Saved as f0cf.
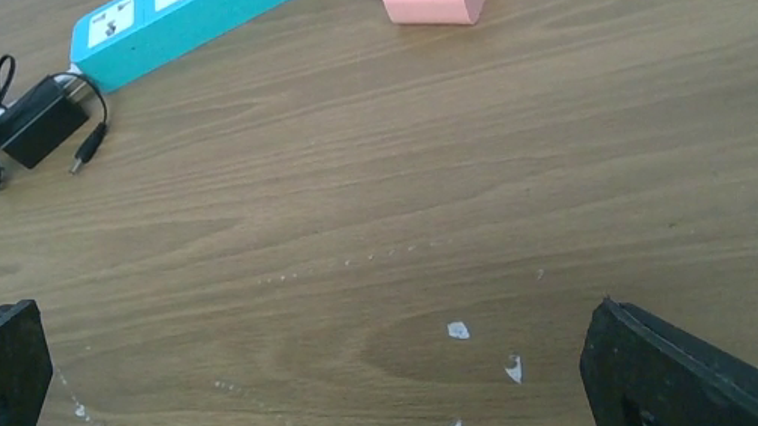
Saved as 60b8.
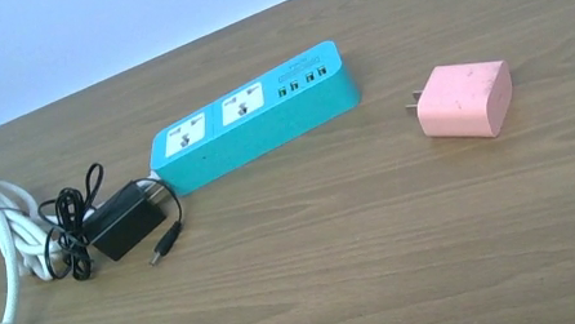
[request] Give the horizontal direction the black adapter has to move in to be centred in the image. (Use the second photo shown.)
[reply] right
